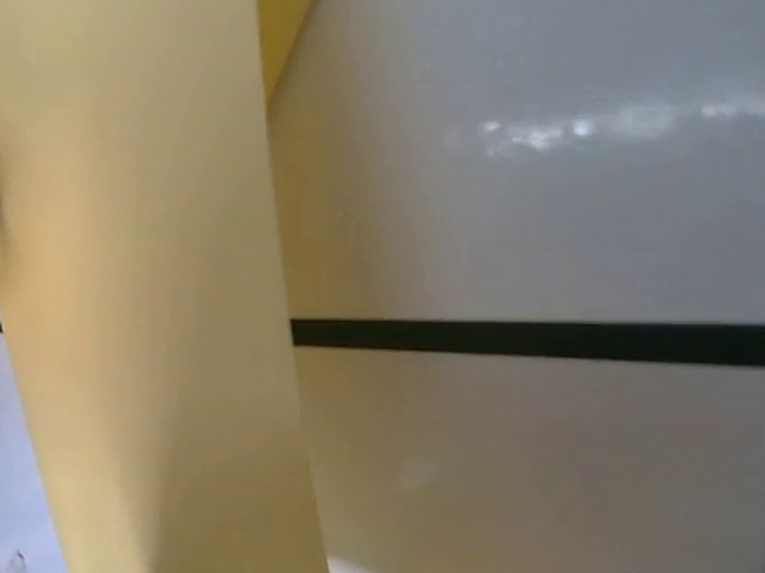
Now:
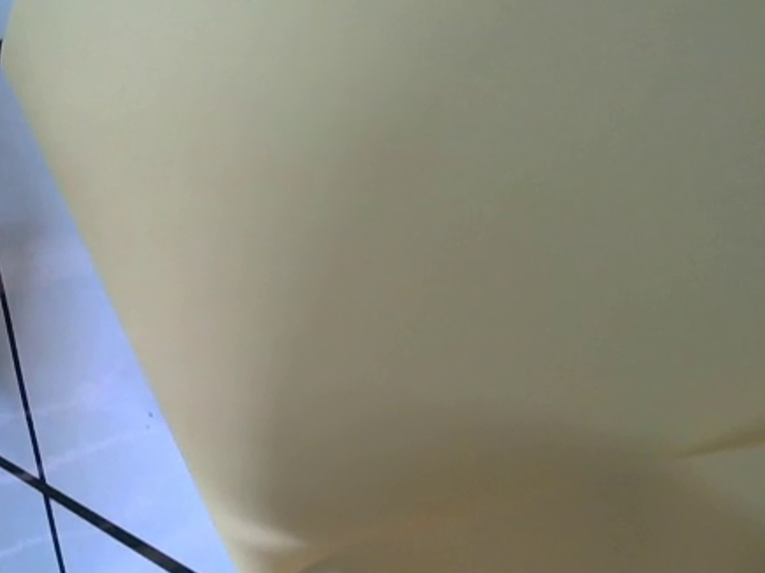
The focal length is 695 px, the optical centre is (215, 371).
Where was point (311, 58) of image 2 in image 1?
out of view
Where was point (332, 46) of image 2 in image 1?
out of view
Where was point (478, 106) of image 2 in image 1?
out of view
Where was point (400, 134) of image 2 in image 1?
out of view
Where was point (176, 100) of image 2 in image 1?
out of view
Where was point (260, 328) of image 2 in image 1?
out of view
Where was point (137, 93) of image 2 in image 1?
out of view
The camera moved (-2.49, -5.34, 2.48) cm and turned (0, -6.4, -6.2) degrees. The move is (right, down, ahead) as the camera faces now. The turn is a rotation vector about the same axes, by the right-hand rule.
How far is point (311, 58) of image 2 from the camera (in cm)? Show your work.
Same point in image 1: out of view, so can't triangulate
Depth ≈ 7.6 cm
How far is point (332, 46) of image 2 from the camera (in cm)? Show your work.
Same point in image 1: out of view, so can't triangulate
Depth ≈ 7.3 cm
